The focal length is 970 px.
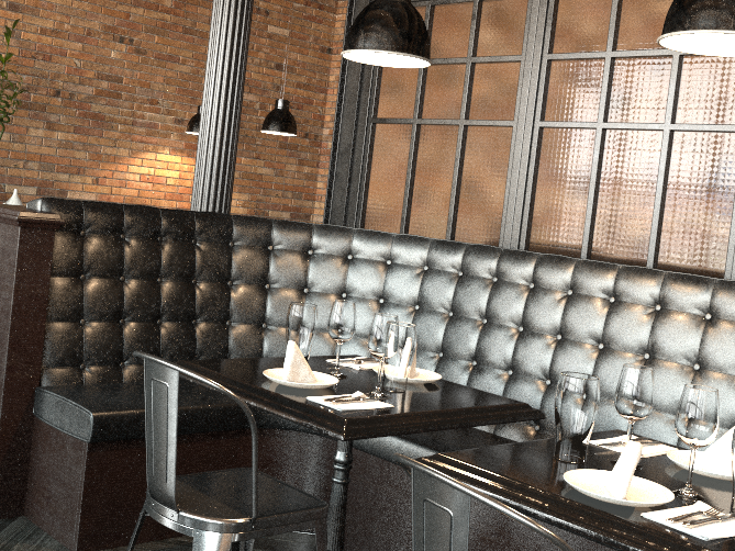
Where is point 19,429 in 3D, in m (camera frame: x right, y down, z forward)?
(-1.30, 0.58, 3.61)

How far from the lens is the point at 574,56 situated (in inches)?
168

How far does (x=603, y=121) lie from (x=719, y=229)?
0.69 m

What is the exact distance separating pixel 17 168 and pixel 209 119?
407cm

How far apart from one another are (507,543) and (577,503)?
1221mm

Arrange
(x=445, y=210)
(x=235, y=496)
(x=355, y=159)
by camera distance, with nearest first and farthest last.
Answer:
1. (x=235, y=496)
2. (x=445, y=210)
3. (x=355, y=159)

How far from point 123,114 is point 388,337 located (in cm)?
654

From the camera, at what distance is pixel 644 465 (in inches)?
96.9

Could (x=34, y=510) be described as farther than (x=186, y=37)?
No

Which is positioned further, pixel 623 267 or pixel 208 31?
pixel 208 31

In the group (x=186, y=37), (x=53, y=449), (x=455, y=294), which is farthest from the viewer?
(x=186, y=37)

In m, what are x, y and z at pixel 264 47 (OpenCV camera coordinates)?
(-1.05, -2.31, 9.76)

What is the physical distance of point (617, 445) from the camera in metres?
2.63

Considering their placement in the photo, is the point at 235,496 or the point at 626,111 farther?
the point at 626,111

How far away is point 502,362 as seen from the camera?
3850 millimetres

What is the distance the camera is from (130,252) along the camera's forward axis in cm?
394

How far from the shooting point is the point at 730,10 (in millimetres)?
2147

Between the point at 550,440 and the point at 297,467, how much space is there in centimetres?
152

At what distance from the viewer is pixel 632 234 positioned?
13.3 feet

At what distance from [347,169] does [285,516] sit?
114 inches

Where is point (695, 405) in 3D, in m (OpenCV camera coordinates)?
(0.72, 0.28, 2.18)

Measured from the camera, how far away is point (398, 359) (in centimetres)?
299

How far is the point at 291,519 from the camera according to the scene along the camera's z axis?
2.70 m
